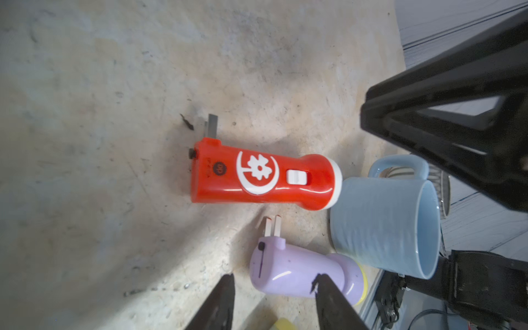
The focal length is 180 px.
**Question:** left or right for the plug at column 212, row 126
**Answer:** left

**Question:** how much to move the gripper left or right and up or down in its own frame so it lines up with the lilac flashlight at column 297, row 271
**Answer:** 0.020 m right, 0.033 m down

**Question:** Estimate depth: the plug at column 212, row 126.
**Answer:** 0.127 m

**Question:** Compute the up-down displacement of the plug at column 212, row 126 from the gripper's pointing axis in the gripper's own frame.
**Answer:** 0.059 m up

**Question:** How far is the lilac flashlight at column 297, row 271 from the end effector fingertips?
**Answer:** 0.049 m

